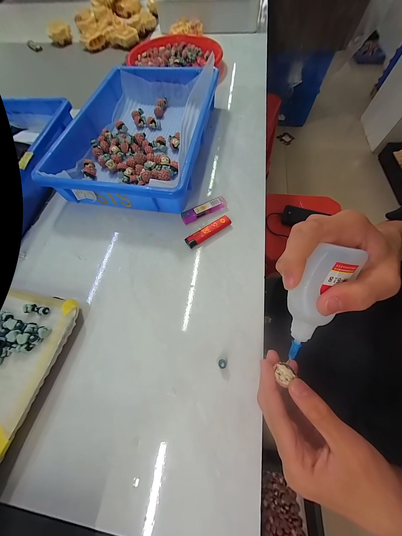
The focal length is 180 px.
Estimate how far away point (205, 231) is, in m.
0.287
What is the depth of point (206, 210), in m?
0.305
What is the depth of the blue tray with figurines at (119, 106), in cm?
36.3
